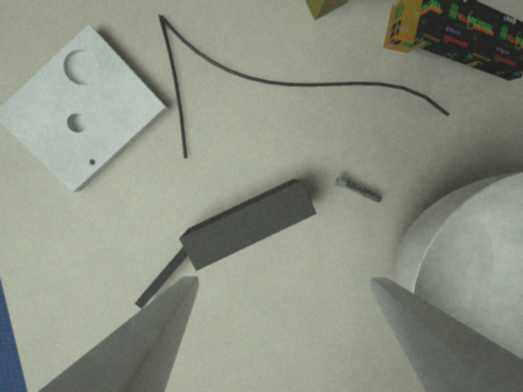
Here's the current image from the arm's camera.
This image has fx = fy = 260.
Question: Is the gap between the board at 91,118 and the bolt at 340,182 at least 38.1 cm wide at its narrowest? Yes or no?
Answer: No

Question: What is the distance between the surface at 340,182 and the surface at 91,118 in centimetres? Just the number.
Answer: 28.5

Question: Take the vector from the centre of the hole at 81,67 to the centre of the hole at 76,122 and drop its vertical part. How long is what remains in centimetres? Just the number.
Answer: 5.8

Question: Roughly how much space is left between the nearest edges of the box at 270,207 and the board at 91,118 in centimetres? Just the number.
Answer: 11.5

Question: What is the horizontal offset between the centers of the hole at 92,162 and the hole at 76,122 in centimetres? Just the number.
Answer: 4.4

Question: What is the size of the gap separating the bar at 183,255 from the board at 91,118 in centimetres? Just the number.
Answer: 12.6

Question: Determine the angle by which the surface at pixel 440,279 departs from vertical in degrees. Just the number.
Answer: 90

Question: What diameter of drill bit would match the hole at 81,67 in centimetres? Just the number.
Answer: 3.6

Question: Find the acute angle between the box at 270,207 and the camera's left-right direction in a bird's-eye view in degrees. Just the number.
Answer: 25

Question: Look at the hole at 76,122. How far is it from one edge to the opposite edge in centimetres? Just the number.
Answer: 2.0

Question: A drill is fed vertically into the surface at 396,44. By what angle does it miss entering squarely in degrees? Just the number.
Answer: 90

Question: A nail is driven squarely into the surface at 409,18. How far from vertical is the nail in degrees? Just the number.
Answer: 0

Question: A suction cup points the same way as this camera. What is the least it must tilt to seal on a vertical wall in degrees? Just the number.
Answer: 83

